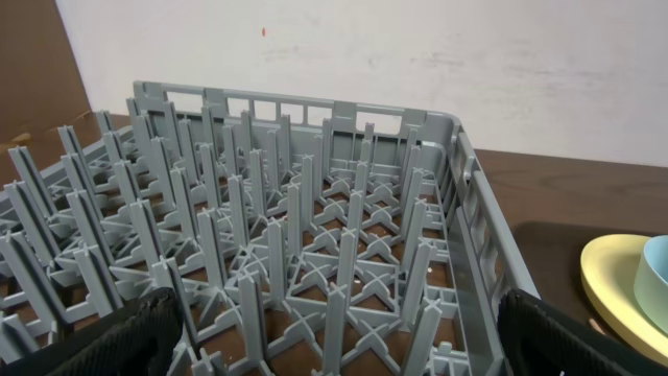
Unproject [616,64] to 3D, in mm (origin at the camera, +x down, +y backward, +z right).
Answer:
(-196, -529, 441)

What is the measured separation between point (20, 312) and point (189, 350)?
0.484ft

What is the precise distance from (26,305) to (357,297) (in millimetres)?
259

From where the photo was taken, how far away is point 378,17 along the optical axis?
1.752ft

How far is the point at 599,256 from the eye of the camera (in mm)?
337

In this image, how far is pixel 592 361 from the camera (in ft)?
0.20

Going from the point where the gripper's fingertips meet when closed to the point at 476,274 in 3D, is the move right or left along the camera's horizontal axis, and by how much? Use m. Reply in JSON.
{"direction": "right", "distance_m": 0.104}

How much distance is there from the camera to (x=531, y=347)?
0.264 ft

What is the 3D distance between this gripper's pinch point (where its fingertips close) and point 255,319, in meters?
0.13

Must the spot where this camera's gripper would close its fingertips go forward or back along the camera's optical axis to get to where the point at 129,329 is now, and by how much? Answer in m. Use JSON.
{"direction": "back", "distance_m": 0.022}

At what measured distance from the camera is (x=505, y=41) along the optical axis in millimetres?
531

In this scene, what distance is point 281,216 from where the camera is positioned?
373 millimetres

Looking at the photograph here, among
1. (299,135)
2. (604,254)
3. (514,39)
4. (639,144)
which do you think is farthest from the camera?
(639,144)

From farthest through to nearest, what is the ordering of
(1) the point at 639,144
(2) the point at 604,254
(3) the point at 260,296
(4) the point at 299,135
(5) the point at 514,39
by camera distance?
(1) the point at 639,144
(5) the point at 514,39
(4) the point at 299,135
(2) the point at 604,254
(3) the point at 260,296

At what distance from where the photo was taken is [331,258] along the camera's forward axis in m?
0.30

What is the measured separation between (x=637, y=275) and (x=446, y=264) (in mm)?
166

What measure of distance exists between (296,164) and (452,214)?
8.24 inches

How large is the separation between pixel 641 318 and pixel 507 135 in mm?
391

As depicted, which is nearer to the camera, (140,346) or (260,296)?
(140,346)

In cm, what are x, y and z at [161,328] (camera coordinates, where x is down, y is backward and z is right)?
(3.5, -8.5, -4.4)

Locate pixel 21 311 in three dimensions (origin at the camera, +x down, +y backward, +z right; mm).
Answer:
(94, -256, -241)

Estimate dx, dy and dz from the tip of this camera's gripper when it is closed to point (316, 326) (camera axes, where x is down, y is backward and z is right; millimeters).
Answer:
(69, -157, -14)

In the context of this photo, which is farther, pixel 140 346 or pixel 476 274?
pixel 476 274

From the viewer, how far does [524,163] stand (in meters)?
0.53

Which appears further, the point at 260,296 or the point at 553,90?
the point at 553,90

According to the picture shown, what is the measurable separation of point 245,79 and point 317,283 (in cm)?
45.1

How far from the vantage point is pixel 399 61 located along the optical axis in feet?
1.85
